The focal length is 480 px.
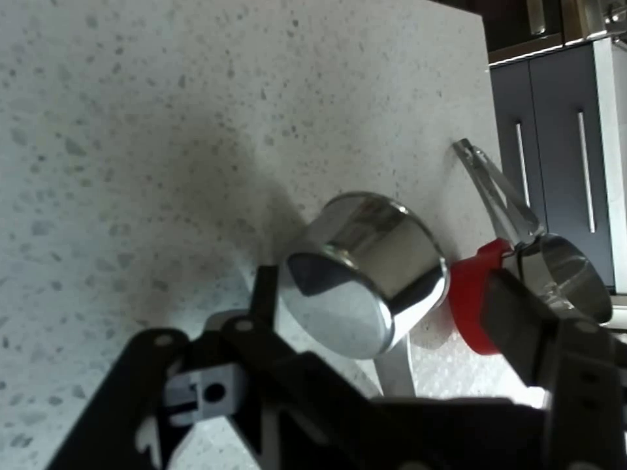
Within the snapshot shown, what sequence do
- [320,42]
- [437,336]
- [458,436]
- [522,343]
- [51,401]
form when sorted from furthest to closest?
[437,336] → [320,42] → [522,343] → [51,401] → [458,436]

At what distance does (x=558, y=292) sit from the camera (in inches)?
10.20

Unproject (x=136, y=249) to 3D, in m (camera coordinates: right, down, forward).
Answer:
(-0.048, 0.004, 0.128)

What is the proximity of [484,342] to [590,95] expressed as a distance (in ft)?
4.151

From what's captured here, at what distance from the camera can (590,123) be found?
130.9 centimetres

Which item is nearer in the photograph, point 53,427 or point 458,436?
point 458,436

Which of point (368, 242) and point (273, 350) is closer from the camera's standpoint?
point (273, 350)

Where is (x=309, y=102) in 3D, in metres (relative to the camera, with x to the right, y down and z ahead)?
(-0.002, -0.053, 0.194)

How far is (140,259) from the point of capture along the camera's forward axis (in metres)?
0.128

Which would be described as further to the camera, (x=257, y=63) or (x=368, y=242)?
(x=257, y=63)

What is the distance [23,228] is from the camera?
105 mm

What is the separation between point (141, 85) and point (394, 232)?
0.085 m

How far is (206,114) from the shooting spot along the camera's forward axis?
150 millimetres

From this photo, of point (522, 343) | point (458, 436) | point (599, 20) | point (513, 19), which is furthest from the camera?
point (513, 19)

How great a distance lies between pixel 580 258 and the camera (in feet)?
0.898

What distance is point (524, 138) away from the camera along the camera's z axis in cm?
141.1

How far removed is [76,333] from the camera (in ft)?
0.372

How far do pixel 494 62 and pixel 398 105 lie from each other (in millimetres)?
1286

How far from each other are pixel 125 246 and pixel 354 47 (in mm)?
152

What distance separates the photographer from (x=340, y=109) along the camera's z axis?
21.2 centimetres

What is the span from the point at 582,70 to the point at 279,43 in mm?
1364

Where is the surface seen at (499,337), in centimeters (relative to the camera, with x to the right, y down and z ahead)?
(5.8, 3.2, 15.2)

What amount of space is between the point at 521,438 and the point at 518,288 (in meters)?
0.065
